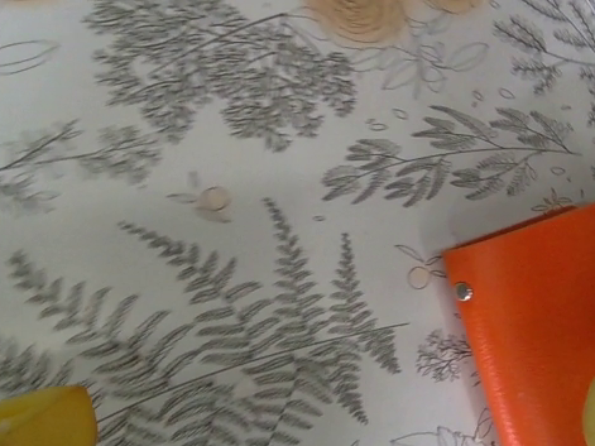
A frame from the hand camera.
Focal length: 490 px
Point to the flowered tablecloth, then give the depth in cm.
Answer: (212, 239), 15.2 cm
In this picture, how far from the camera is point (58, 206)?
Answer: approximately 14.3 cm
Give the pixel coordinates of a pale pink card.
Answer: pale pink card not visible
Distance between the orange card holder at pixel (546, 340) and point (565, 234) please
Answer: approximately 3.7 cm
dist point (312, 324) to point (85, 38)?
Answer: approximately 11.1 cm
